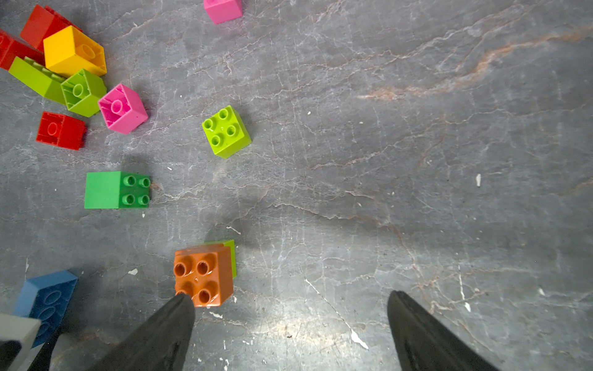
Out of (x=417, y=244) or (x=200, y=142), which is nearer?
(x=417, y=244)

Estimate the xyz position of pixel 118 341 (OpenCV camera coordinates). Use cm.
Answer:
(-17.3, 14.7, 20.8)

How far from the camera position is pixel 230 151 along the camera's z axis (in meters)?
0.194

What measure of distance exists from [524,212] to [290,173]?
0.180 m

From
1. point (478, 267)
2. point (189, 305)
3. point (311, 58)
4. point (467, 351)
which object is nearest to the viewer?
point (467, 351)

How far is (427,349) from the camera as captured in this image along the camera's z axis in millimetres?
70

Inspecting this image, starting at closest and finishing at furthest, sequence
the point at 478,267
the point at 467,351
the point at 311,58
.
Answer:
the point at 467,351, the point at 478,267, the point at 311,58

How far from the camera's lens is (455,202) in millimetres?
163

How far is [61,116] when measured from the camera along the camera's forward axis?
21.8 cm

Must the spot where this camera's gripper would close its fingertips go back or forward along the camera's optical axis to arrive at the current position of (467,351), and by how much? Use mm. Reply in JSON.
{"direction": "back", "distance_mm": 34}

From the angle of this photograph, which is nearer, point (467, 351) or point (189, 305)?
point (467, 351)

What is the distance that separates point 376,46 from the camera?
184mm

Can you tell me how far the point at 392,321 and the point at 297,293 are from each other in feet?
0.321

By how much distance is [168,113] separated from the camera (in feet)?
0.721

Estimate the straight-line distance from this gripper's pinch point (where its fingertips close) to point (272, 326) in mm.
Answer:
108

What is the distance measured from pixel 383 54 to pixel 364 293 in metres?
0.191

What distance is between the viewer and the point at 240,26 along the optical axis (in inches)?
8.35

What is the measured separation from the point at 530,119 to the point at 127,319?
0.391m

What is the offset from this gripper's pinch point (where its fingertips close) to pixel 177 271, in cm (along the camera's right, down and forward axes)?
(-7.4, 0.2, 4.0)

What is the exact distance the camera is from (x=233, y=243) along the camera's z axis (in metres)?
0.192

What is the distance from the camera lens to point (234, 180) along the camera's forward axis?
0.654ft

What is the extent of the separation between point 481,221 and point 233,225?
203 mm

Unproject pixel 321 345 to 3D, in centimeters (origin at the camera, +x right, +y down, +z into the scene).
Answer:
(2.6, 12.4, 17.2)

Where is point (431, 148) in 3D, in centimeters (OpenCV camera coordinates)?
(11.5, -2.7, 16.9)

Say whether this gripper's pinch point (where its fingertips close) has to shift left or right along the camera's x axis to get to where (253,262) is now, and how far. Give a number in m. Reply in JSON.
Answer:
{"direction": "left", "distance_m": 0.034}

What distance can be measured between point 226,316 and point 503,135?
0.885 ft

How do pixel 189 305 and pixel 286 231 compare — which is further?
pixel 286 231
